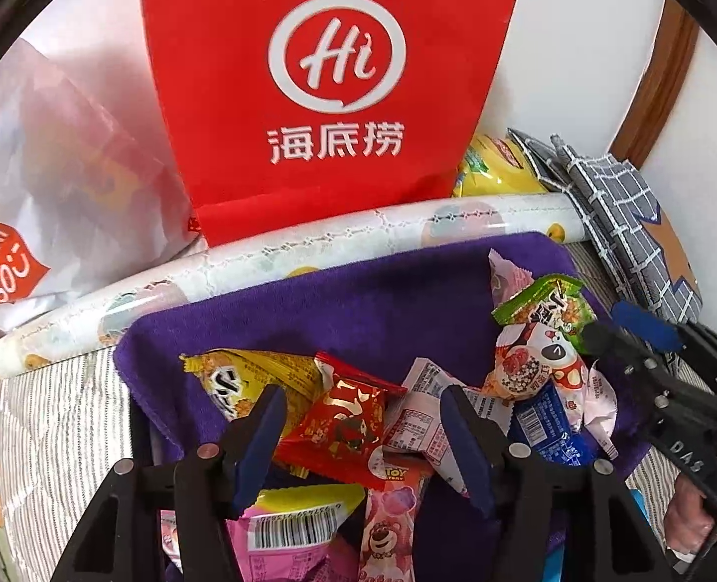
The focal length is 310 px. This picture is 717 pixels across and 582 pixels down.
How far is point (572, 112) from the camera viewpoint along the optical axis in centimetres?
32.8

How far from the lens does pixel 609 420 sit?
0.440ft

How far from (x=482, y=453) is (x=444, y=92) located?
21.5cm

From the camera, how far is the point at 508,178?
0.926 feet

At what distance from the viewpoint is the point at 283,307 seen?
0.188 metres

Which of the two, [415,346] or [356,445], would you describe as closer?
[356,445]

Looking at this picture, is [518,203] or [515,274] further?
[518,203]

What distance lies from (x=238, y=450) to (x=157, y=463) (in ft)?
0.355

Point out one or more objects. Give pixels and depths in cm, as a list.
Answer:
- pink bear-print stick pack (387, 537): 10.3 cm
- red foil packet (342, 424): 13.7 cm

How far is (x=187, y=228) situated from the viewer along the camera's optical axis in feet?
0.810

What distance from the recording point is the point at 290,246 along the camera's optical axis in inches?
7.57

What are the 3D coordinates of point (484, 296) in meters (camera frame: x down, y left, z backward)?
(0.004, -0.097, -0.222)

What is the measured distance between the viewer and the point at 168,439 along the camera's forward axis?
0.438 feet

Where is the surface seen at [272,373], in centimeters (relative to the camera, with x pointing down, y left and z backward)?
(3.9, 4.2, -14.0)

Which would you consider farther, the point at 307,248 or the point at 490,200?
the point at 490,200

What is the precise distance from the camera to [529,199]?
25.8 centimetres

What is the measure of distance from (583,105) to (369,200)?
417mm

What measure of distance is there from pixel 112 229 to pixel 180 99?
103mm
